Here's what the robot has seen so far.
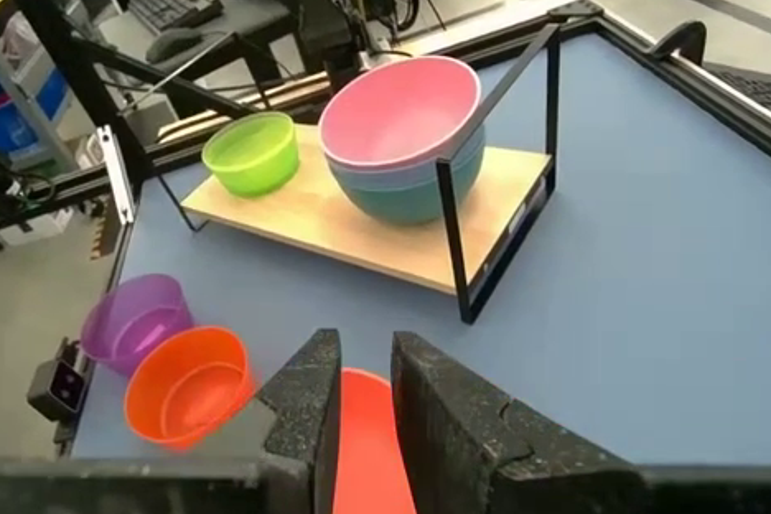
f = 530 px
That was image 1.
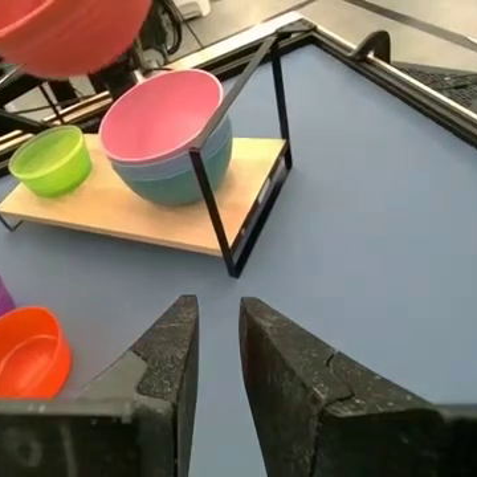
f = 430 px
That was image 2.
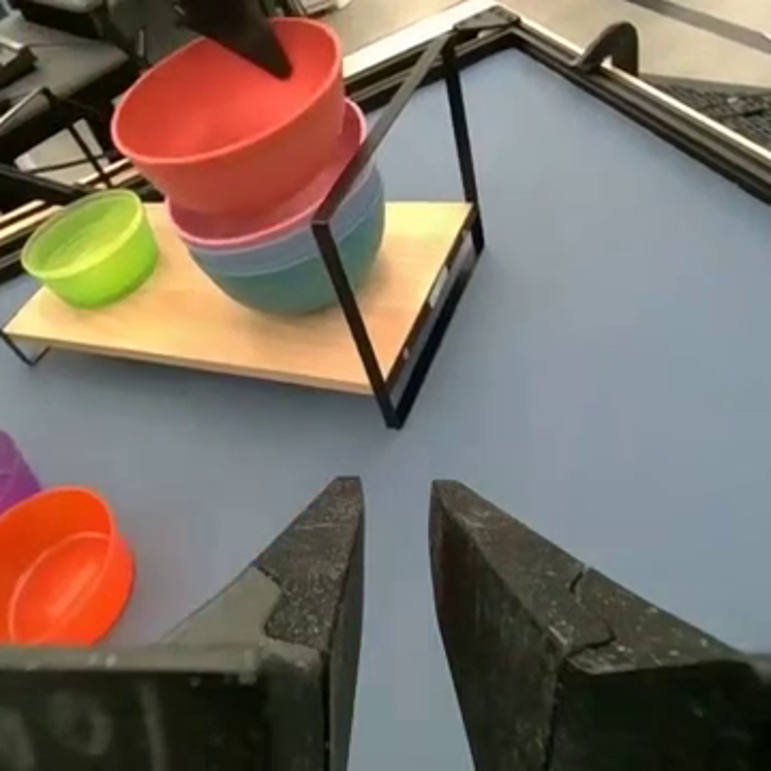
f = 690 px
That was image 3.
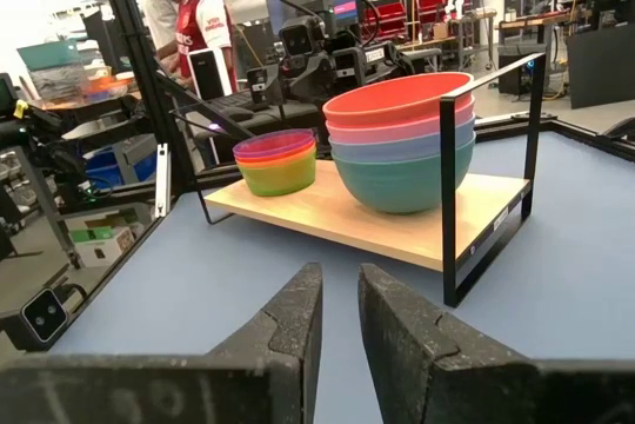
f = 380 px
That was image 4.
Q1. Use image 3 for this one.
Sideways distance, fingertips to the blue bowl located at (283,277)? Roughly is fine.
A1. Left: 0.04 meters

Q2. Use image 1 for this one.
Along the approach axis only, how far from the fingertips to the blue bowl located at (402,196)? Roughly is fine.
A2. 0.35 meters

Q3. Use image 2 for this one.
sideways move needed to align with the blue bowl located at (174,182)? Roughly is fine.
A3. Left: 0.02 meters

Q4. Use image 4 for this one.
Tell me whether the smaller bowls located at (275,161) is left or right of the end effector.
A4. Left

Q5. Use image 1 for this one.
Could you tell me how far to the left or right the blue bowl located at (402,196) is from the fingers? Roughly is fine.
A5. Right: 0.06 meters

